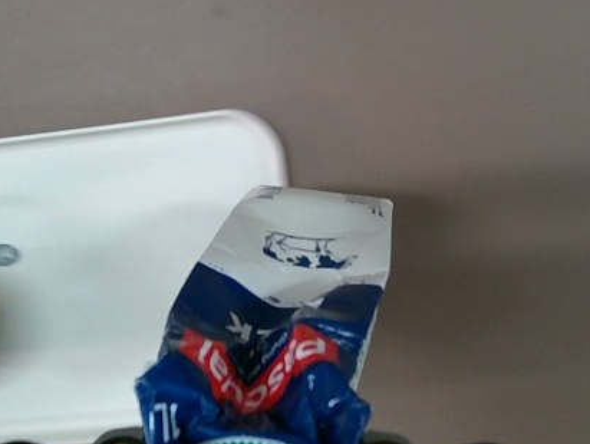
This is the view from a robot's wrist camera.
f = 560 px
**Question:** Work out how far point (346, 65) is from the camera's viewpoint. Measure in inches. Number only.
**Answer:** 13.6

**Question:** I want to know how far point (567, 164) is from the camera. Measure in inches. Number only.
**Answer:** 13.8

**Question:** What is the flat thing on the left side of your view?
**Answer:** It is a white tray-like object with a rounded corner.

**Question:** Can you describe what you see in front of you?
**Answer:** I see a crumpled blue and white carton with a red band, appearing upside down at the bottom of the view. Behind it on the left is a white tray-like surface with a rounded corner. Both are against a plain greyish-brown background.

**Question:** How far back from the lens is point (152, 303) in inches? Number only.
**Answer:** 15.0

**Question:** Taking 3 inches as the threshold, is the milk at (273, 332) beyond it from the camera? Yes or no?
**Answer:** Yes.

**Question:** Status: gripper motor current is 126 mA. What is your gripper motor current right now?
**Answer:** My gripper motor current is 126 mA.

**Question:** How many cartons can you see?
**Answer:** Just one.

